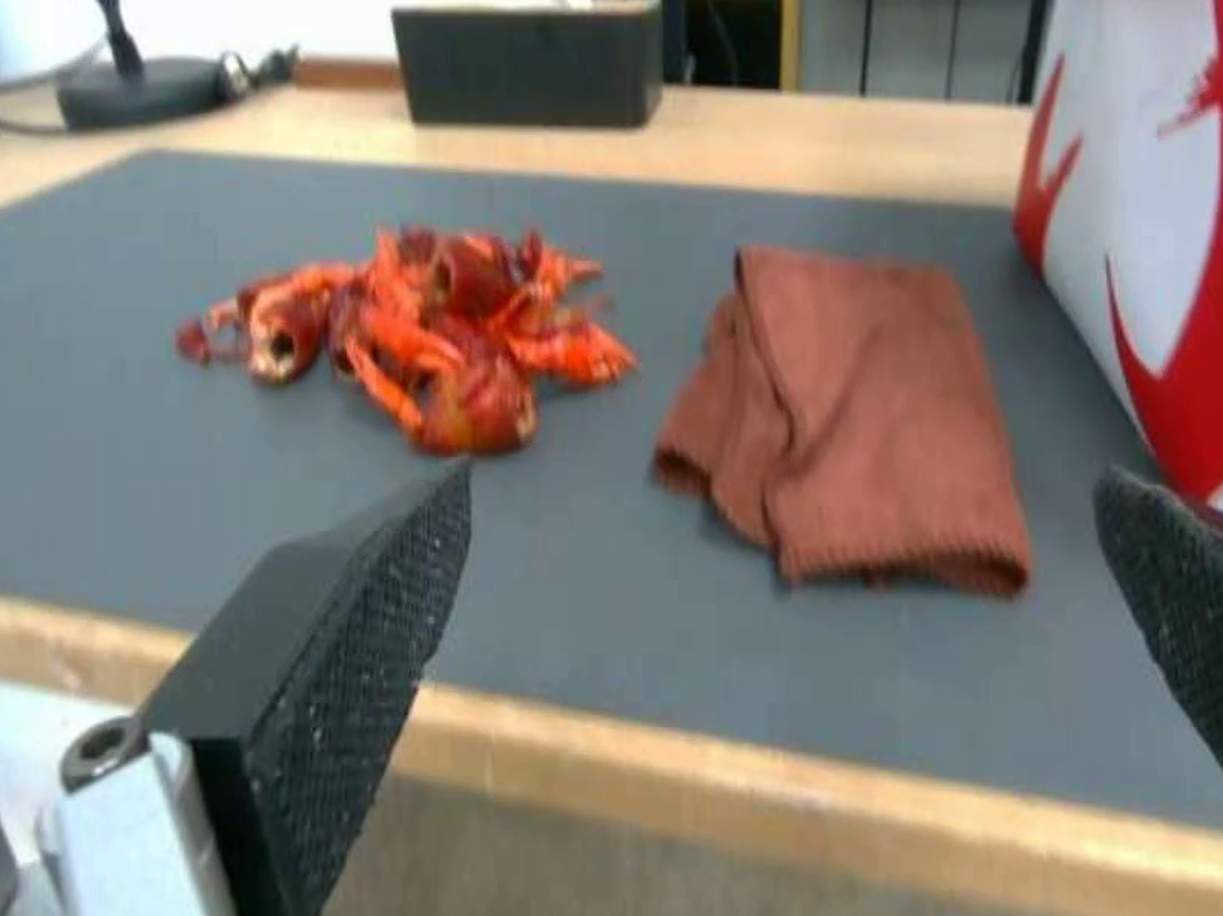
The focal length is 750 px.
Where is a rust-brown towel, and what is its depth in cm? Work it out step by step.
Position in the image: (835, 424)
Edges: (674, 407), (1005, 429)
Size in pixels = √((1005 - 674)² + (429 - 407)²) = 332 px
Physical size ≈ 13.5 cm
Distance = focal length · physical size / size in pixels = 750 · 13.5 / 332 = 30.5 cm
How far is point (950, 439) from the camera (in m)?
0.289
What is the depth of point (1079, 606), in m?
0.254
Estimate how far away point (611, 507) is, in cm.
29.2
